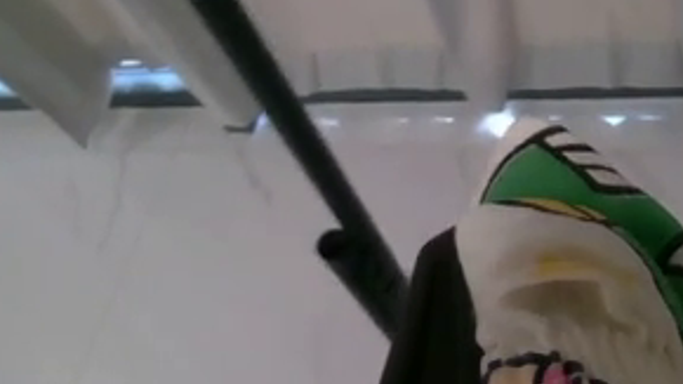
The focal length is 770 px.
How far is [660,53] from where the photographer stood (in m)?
1.30

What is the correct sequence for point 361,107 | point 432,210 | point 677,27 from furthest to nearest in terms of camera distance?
1. point 361,107
2. point 432,210
3. point 677,27

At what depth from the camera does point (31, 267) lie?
1.69 metres

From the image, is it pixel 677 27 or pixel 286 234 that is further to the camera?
pixel 286 234

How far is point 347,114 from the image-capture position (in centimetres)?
161.0

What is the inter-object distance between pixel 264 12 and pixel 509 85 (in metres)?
0.48

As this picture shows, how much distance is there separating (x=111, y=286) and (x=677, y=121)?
1130mm

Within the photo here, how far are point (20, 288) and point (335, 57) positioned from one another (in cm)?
82.3

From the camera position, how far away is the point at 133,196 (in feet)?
5.56

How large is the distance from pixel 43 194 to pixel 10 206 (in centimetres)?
8.7

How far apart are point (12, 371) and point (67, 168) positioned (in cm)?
49.1

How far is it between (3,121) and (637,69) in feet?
4.95

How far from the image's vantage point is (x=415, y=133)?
1.53 meters

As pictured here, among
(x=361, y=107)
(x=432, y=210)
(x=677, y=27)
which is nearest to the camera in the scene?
(x=677, y=27)

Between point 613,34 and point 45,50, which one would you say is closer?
point 613,34

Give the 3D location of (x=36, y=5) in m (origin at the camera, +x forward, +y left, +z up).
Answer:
(1.671, 0.617, 0.375)

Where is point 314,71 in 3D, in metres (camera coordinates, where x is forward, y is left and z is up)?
(1.596, 0.048, 0.239)

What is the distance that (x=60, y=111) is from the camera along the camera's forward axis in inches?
70.03

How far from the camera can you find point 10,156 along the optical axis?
6.279 feet

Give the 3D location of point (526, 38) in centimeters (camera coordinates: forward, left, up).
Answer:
(138.8, -33.8, 27.4)

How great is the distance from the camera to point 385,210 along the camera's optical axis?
1445 mm

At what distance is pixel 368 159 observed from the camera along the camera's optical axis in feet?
5.05

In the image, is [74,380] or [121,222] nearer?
[74,380]
